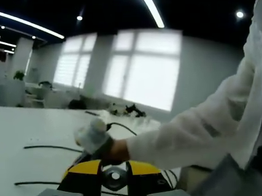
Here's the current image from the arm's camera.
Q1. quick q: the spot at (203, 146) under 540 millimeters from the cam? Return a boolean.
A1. True

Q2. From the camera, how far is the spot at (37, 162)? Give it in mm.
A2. It's 317 millimeters away.

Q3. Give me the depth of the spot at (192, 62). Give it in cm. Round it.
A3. 223 centimeters from the camera.

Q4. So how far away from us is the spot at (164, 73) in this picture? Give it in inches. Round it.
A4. 96 inches, roughly.

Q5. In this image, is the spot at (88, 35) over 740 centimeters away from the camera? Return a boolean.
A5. False

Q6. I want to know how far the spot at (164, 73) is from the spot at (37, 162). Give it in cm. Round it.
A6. My estimate is 244 centimeters.

